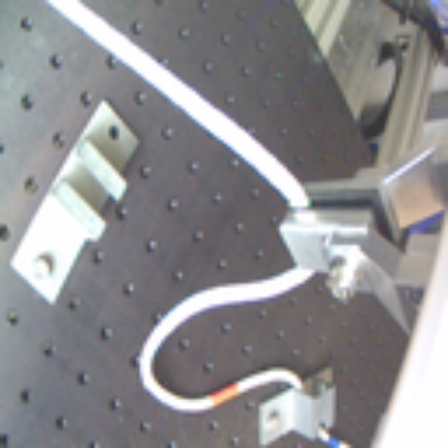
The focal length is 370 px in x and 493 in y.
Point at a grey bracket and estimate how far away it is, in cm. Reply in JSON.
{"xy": [64, 208], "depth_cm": 17.1}
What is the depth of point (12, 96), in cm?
17.8
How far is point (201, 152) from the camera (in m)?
0.250
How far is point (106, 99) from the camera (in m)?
0.210
